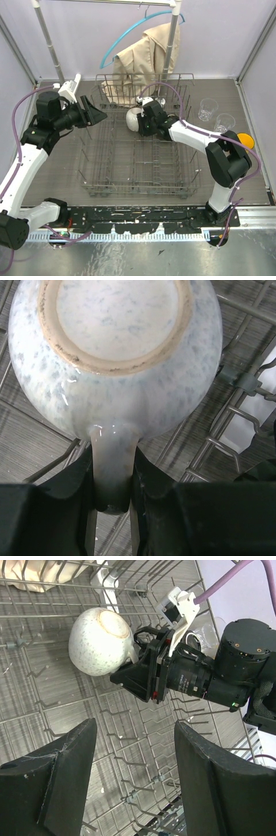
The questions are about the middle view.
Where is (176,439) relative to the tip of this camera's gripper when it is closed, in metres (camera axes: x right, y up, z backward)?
(0.052, -0.001, -0.067)

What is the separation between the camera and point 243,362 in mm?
202

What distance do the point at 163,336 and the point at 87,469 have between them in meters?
0.06

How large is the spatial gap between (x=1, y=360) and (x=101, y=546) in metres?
0.22

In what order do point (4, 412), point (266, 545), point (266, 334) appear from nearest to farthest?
point (266, 545) → point (266, 334) → point (4, 412)

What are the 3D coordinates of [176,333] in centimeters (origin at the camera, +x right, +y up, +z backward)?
(1.3, 2.9, -7.9)

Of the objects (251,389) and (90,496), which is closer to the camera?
(90,496)

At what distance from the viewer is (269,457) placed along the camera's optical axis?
20.2 centimetres

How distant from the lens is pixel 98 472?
91 millimetres

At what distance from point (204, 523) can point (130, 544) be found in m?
0.23

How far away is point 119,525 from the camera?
0.23 m

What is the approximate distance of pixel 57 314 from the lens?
2.79 inches

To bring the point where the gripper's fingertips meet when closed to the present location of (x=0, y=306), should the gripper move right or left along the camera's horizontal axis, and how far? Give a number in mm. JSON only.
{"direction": "left", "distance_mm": 123}

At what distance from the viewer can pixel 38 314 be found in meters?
0.07

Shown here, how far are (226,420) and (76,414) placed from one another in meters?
0.13

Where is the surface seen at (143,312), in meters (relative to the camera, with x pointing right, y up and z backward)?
(0.002, 0.036, -0.077)

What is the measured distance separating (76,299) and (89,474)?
6.8 centimetres

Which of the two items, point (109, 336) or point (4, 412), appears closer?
point (109, 336)

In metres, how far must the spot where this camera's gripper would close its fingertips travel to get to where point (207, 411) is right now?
0.10

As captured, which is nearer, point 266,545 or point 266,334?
point 266,545

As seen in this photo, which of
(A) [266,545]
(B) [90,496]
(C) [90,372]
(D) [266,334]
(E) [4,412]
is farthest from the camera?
(E) [4,412]

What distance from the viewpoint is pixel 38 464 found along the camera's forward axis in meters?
0.23

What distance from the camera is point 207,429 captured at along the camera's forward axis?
21.1 cm

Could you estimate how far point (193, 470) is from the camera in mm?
193

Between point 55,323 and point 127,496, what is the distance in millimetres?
75

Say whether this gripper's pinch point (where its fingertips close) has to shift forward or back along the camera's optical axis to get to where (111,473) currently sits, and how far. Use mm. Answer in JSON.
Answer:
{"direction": "back", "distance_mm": 57}

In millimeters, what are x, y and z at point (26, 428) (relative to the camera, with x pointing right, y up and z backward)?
(-118, -11, -229)
